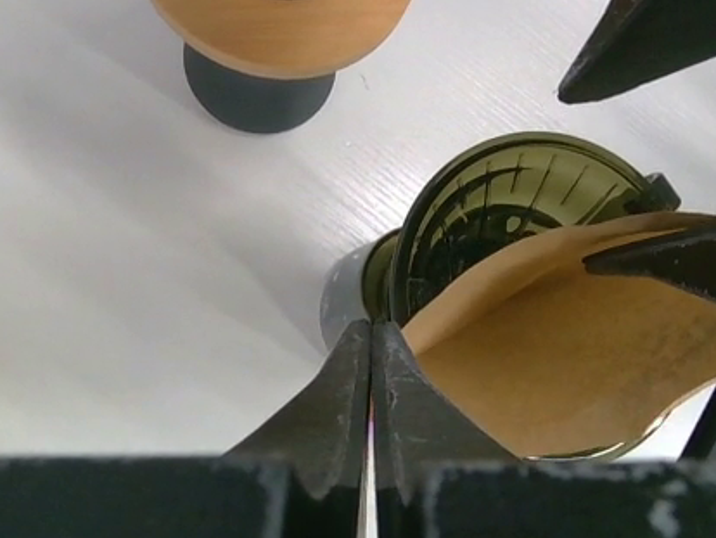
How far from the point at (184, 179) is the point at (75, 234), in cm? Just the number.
6.7

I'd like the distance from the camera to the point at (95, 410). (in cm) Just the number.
37.4

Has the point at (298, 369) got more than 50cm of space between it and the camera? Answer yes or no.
no

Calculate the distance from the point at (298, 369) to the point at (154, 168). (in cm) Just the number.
14.2

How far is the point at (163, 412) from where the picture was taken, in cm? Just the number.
38.0

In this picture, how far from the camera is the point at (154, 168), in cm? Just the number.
39.1

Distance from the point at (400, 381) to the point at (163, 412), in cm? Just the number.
30.8

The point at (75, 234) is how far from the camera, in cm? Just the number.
38.0

